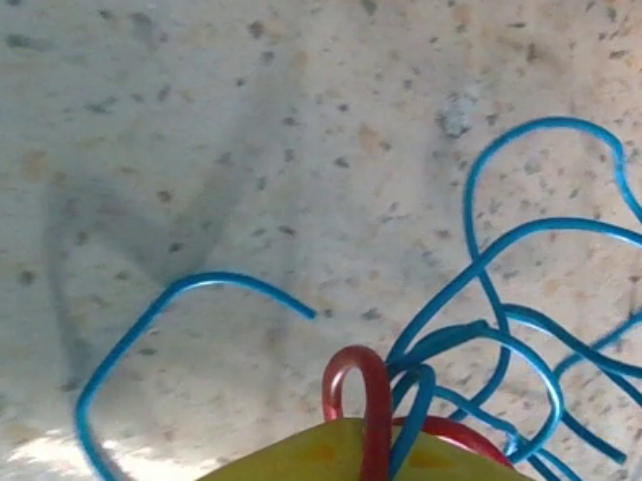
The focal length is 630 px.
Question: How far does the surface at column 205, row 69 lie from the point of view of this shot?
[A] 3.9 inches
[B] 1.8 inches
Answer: A

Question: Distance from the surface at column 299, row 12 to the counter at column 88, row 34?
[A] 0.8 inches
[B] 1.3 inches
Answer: B

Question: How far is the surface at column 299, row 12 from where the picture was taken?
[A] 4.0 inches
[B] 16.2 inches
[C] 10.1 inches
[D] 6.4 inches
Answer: A

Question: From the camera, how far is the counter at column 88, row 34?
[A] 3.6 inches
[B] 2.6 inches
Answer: A

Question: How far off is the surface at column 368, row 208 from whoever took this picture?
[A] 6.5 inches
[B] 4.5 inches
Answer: B

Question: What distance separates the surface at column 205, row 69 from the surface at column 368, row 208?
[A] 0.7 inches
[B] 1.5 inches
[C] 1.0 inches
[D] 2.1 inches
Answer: B

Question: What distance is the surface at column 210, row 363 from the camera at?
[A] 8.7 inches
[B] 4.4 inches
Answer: B

